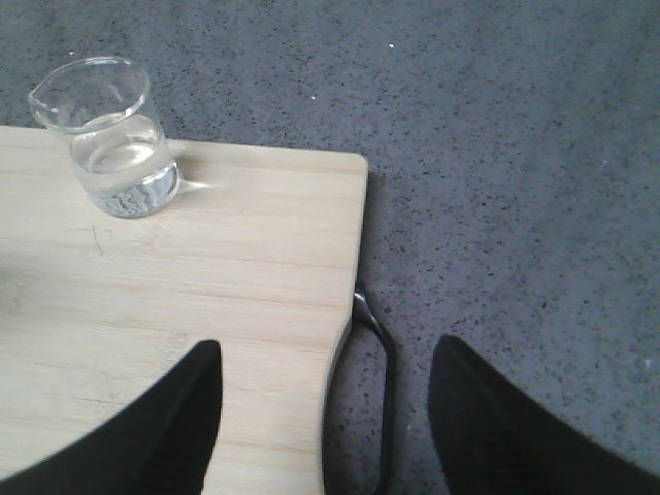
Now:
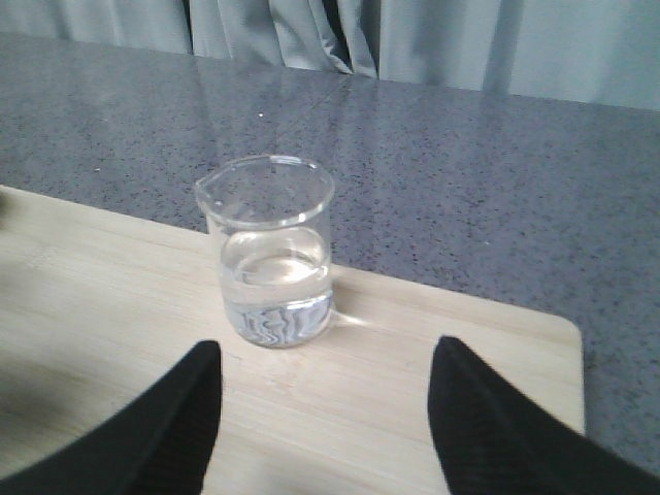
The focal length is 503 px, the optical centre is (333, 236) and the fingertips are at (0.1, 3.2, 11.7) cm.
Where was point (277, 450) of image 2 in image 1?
[149, 286]
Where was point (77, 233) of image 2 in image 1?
out of view
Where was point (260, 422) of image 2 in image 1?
[132, 271]
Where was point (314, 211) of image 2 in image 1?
[137, 104]
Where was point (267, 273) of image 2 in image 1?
[116, 160]
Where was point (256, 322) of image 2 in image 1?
[117, 201]
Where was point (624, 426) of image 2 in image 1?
[397, 222]
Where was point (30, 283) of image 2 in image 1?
out of view
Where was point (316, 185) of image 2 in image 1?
[134, 79]
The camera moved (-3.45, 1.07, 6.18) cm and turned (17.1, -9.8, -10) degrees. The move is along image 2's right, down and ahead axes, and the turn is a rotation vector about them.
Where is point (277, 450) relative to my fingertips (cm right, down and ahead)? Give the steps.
In image 1: (149, 286)
Lens distortion: small
With the camera's turn undone = (149, 286) rotated by (-17.1, 9.8, 10) degrees = (214, 413)
Parallax in x = 214 - 277 = -63 px
Pixels from centre = 214 - 333 = -119 px
Depth = (focal length * move right - pixels from centre * move ahead) / parallax = (503 * (-3.45) - (-119) * 6.18) / (-63) = (-1735.35 - (-735.42)) / (-63) = -999.93 / (-63) = 15.9 cm
Right of the camera = (x - centre x) * depth / focal length = (277 - 333) * 15.9 / 503 = -1.8 cm
Down from the camera = (y - centre y) * depth / focal length = (450 - 236) * 15.9 / 503 = 6.8 cm
From the fingertips = (right, down, depth) - fingertips = (-1.8, 6.8, 15.9) - (0.1, 3.2, 11.7) = (-1.9, 3.6, 4.2) cm
Between the fingers? no
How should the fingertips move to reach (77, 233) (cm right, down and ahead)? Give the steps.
In image 1: out of view, so can't triangulate
Estimated depth ~ 26.3 cm
Right of the camera ~ -13.2 cm
Down from the camera ~ -0.1 cm
From the fingertips = (right, down, depth) - fingertips = (-13.2, -0.1, 26.3) - (0.1, 3.2, 11.7) = (-13.3, -3.3, 14.6) cm
Between the fingers? no
